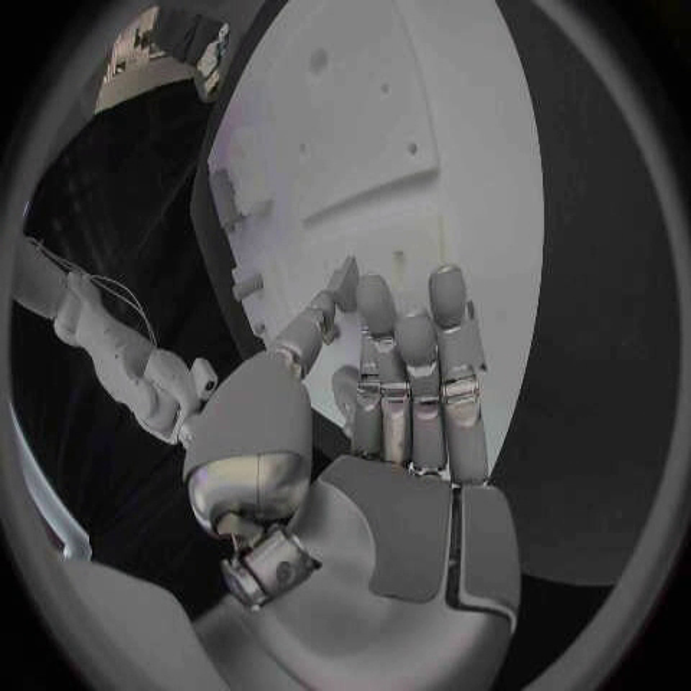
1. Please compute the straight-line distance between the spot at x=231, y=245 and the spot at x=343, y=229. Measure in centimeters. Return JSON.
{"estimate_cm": 26.0}
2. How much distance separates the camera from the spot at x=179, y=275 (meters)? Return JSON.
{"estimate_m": 0.490}
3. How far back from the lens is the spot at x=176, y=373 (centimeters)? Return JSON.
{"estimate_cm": 25.0}
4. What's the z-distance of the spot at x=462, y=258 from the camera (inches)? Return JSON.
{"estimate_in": 3.6}
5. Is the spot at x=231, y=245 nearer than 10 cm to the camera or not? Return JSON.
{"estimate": false}
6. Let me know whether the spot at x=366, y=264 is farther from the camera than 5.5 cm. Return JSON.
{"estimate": true}
